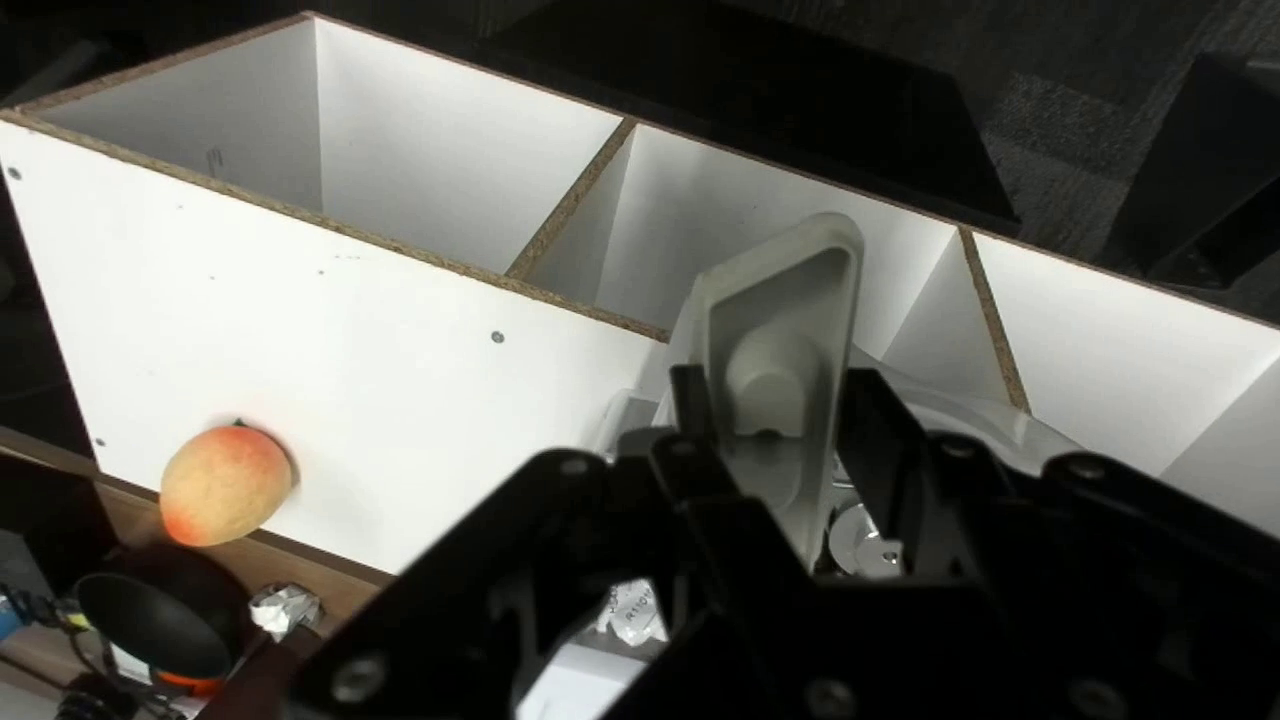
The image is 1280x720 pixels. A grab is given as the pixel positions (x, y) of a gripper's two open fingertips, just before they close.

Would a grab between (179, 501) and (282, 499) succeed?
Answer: Yes

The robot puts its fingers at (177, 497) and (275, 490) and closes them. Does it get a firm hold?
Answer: Yes

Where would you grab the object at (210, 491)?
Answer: [[177, 442], [257, 535]]

